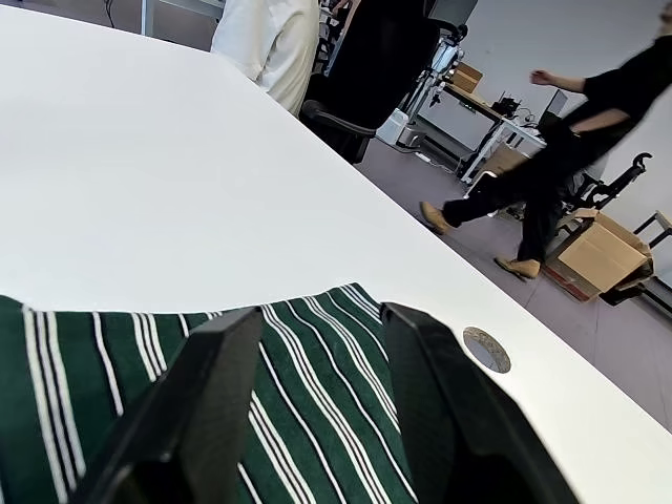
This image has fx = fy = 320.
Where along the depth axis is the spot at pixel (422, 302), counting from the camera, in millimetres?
It's 318 millimetres away.
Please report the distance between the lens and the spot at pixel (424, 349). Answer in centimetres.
The depth is 7.0 centimetres.
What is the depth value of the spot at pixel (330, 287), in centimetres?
Roughly 27.5 centimetres.
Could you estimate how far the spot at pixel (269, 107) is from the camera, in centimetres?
Around 53.7 centimetres.
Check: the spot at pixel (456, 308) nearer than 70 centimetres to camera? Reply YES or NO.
YES
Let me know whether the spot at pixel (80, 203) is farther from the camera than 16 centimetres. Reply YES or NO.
YES
